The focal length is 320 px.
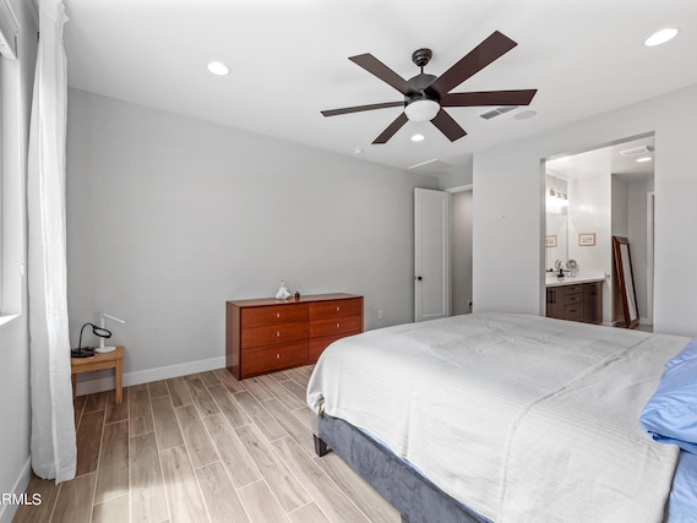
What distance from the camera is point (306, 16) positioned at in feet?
6.26

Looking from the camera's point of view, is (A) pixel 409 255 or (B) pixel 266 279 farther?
(A) pixel 409 255

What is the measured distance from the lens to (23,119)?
169 centimetres

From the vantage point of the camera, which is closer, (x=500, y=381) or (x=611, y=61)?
(x=500, y=381)

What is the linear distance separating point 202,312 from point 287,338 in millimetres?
933

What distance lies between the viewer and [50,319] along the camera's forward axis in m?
1.69

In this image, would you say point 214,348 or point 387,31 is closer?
point 387,31

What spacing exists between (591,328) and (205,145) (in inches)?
151

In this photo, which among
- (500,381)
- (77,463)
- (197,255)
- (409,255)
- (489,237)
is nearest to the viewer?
(500,381)

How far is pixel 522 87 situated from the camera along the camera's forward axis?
2.66m

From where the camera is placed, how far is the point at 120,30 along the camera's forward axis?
80.2 inches

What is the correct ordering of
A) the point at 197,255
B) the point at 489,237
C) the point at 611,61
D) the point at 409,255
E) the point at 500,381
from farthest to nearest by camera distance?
the point at 409,255 → the point at 489,237 → the point at 197,255 → the point at 611,61 → the point at 500,381

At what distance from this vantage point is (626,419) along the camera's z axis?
1.03 meters

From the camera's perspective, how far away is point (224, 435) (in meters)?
2.20

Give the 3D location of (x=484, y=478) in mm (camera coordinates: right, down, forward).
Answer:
(461, 737, 1095)

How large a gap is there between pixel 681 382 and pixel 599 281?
5.02 m

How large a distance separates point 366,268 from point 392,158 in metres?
1.64

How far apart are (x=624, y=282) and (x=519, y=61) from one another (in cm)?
475

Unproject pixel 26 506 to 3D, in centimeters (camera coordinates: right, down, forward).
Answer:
(-157, 120, 155)

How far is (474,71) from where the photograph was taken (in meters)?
1.78

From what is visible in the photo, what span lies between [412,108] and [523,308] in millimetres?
2750

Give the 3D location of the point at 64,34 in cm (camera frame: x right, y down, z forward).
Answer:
(-186, -148, 208)

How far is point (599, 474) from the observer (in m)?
0.90
